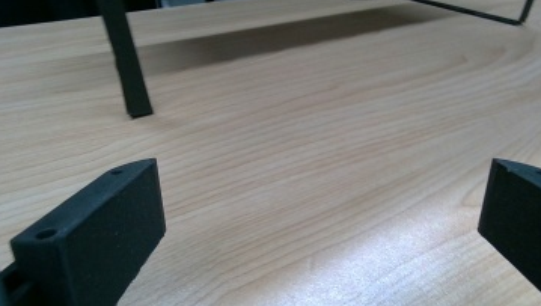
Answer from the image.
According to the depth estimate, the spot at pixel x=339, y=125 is 24.5 centimeters from the camera.
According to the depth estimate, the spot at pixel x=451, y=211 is 17.3 centimeters from the camera.
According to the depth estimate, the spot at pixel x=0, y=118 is 27.2 centimeters from the camera.
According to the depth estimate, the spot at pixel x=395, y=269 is 14.8 centimeters from the camera.
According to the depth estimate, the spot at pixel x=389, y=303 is 13.5 centimeters from the camera.
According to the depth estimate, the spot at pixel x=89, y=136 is 24.6 centimeters from the camera.
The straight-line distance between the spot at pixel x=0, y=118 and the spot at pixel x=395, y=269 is 31.3 centimeters.
